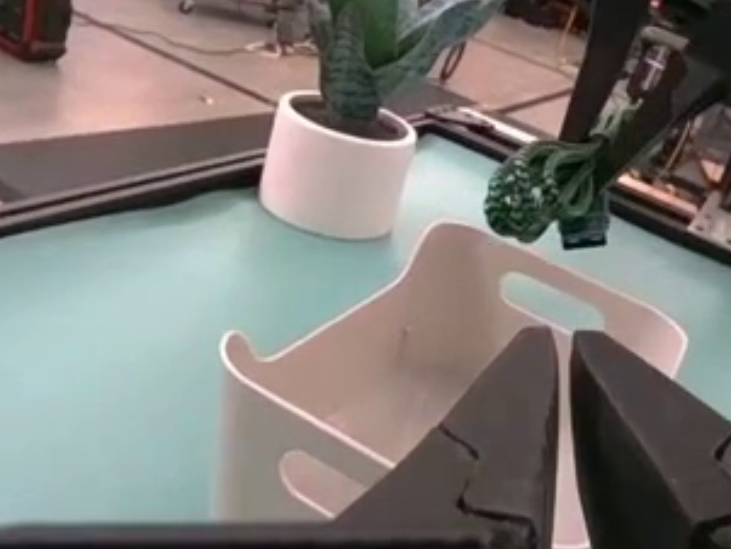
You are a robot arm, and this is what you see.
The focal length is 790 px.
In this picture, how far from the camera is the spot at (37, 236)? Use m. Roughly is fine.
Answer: Approximately 0.47 metres.
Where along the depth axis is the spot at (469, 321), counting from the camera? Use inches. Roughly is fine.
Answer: Approximately 18 inches.
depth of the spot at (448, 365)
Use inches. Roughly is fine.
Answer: Approximately 18 inches.
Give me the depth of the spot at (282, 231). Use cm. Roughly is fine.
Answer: Approximately 54 centimetres.
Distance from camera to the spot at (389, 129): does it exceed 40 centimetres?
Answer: Yes.
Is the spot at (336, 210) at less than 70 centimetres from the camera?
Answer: Yes.
